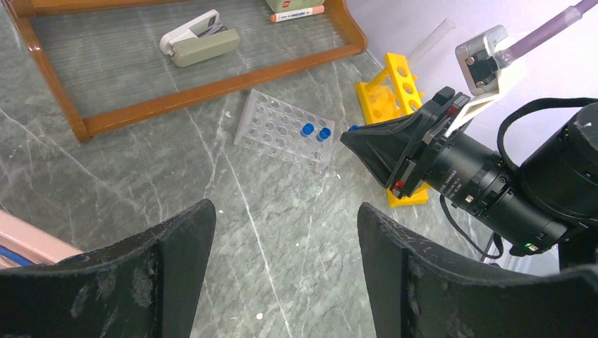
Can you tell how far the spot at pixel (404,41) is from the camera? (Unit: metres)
0.612 m
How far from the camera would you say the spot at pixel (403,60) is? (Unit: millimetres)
495 mm
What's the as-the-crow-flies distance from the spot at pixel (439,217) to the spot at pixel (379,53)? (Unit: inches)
14.5 in
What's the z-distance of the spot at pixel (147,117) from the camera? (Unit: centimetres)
36.4 cm
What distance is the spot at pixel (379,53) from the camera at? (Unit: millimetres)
657 mm
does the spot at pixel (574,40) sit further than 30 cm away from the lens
yes
